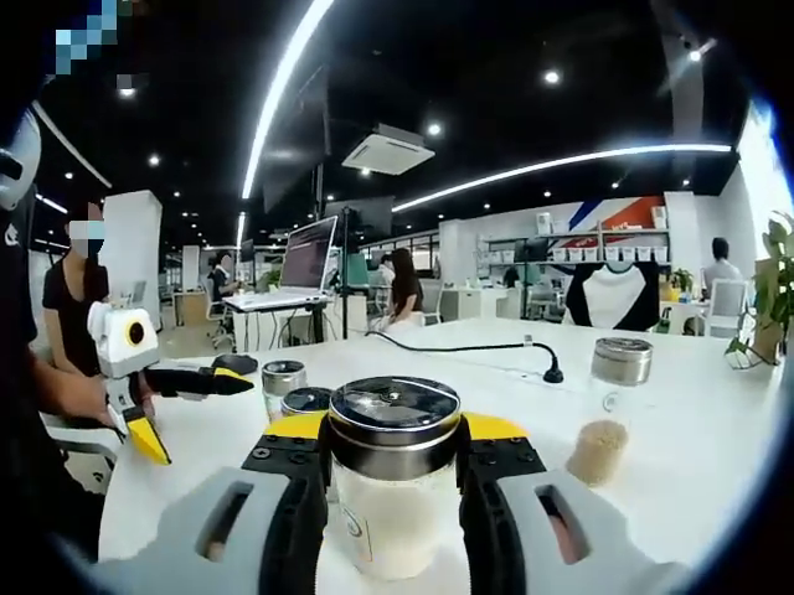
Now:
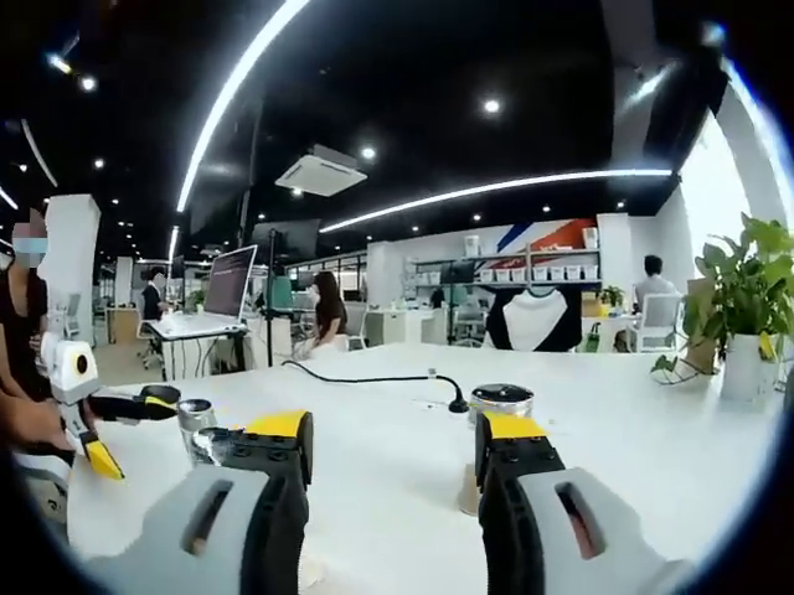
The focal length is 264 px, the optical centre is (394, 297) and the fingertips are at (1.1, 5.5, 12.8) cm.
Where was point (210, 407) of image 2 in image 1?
[302, 368]
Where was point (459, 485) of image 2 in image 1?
[567, 453]
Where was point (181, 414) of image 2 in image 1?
[267, 378]
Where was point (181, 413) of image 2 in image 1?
[266, 376]
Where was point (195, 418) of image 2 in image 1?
[284, 380]
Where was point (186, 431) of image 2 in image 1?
[272, 396]
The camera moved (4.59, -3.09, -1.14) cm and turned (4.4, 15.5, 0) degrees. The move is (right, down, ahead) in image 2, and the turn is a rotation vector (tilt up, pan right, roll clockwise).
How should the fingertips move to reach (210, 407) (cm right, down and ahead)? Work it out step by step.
Same point in image 1: (302, 368)
Lens distortion: too large to triangulate
Depth by eye ≈ 20.8 cm
Right of the camera ≈ -19.2 cm
Down from the camera ≈ 11.5 cm
From the fingertips = (right, down, depth) - fingertips = (-19.2, 11.5, 20.8) - (1.1, 5.5, 12.8) = (-20.3, 6.0, 8.0) cm
Between the fingers? no
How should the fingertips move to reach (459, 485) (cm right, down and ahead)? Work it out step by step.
Same point in image 1: (567, 453)
Lens distortion: too large to triangulate
Depth by eye ≈ 22.3 cm
Right of the camera ≈ 7.0 cm
Down from the camera ≈ 20.1 cm
From the fingertips = (right, down, depth) - fingertips = (7.0, 20.1, 22.3) - (1.1, 5.5, 12.8) = (5.9, 14.6, 9.5) cm
Between the fingers? no
